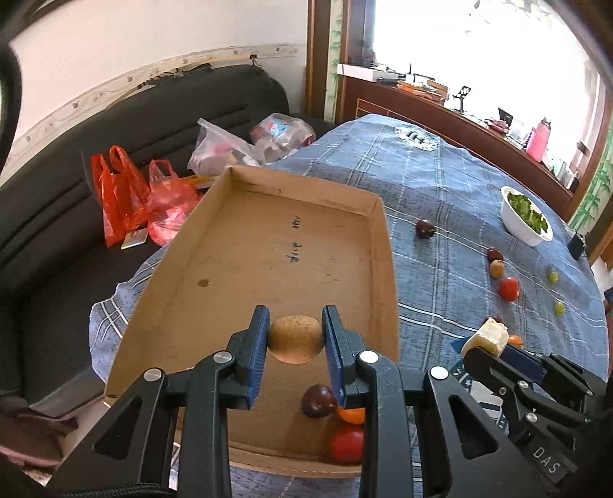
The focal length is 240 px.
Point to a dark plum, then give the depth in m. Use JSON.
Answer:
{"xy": [318, 400], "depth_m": 0.141}

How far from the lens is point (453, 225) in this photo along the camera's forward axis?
31.1 centimetres

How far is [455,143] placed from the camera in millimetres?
681

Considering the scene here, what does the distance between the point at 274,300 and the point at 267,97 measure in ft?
3.757

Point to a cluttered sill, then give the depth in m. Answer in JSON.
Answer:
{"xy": [440, 88], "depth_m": 0.726}

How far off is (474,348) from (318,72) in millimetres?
1489

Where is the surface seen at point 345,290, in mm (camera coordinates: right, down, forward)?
(50, 39, 228)

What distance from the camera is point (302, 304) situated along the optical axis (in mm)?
214

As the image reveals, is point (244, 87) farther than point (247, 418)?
Yes

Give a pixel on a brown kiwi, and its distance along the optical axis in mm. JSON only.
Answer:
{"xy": [295, 338], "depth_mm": 102}

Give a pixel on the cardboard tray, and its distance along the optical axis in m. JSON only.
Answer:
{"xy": [267, 238], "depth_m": 0.263}

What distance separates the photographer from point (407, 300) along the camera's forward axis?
0.229 m

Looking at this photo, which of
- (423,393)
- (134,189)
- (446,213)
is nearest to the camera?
(423,393)

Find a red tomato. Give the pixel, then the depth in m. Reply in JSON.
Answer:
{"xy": [346, 442], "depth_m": 0.121}

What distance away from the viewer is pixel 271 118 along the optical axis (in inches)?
33.80

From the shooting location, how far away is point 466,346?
0.113 metres

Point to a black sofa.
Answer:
(70, 220)

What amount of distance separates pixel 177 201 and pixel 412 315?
2.224 feet

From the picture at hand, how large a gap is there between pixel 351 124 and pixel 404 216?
0.342 m

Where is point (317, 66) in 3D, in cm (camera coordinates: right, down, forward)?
(13.1, -107.6, 106.1)

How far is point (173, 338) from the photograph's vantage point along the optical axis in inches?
7.00

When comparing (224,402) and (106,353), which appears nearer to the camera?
(224,402)

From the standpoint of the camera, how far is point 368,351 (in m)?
0.080
